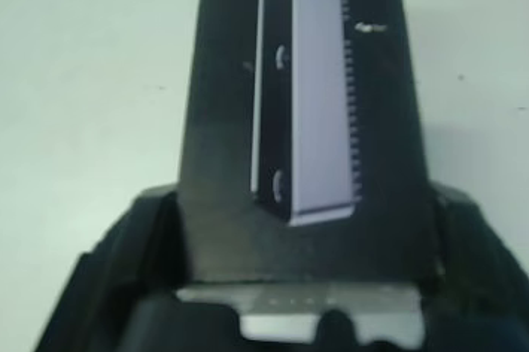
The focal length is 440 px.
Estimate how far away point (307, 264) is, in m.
0.091
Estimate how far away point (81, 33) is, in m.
0.237
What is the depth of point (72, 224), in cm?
20.2
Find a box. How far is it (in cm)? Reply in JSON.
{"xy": [304, 185], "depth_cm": 9.7}
